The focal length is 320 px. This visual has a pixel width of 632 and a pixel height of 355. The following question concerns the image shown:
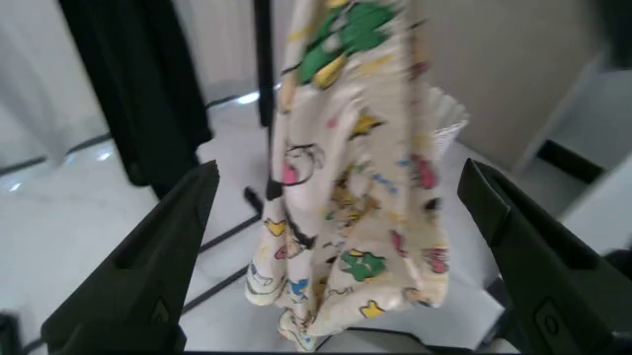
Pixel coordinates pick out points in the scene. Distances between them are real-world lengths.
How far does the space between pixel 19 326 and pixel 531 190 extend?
1.722 metres

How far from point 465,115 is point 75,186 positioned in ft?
4.253

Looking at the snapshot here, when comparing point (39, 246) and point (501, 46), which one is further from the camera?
point (501, 46)

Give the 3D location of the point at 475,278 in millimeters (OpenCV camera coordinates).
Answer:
(497, 310, 980)

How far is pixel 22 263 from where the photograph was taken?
93.4 cm

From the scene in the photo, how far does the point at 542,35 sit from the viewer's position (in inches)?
43.21

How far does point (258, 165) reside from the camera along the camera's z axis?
1.268 meters

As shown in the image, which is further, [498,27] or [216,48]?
[216,48]

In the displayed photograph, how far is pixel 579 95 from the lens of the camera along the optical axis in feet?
3.602

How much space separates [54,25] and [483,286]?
5.188 feet

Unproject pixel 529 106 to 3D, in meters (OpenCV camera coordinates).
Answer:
(0.815, -0.268, 1.201)

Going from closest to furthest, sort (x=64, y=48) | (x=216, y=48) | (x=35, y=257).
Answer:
(x=35, y=257) < (x=64, y=48) < (x=216, y=48)

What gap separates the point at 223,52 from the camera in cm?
137.5

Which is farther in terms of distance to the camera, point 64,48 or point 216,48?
point 216,48

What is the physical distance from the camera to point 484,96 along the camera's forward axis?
4.278 feet

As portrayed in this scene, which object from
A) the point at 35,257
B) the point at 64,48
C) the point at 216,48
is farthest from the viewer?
the point at 216,48

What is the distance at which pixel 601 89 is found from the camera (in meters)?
1.174

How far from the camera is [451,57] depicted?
1.346 m

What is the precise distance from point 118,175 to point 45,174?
0.257 m

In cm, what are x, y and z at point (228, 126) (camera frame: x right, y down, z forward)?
(-37.5, -22.6, 141.7)

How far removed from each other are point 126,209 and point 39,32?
24.54 inches

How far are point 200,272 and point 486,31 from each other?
4.371 ft

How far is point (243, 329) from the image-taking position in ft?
2.766
